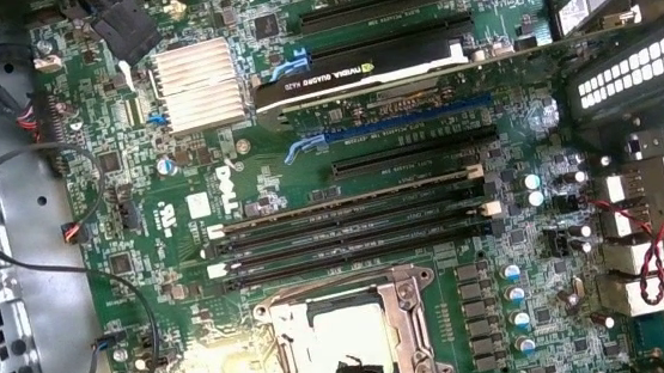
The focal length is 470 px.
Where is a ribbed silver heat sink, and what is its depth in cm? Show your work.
Location: (198, 81)
Endpoints: (190, 45), (211, 125)
Apparent size = √((211 − 190)² + (125 − 45)²) = 83 px
True size ≈ 4.5 cm
Distance from the camera = focal length × true size ÷ apparent size = 470 × 4.5 ÷ 83 = 25.5 cm
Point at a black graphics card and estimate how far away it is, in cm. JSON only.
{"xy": [364, 65], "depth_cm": 19.1}
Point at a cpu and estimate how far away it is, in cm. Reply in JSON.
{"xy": [352, 336], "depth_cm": 26.1}
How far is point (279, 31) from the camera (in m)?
0.262
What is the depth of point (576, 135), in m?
0.255
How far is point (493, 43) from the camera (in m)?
0.255
